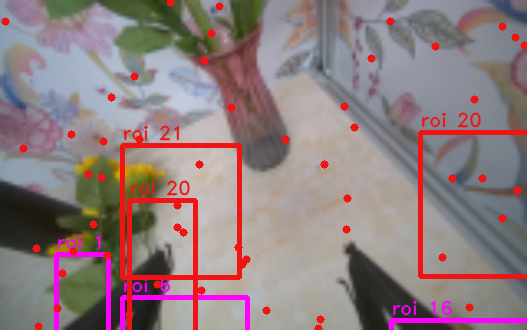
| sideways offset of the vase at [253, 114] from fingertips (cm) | 0.8 left |
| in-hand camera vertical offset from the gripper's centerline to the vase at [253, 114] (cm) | 2.2 up |
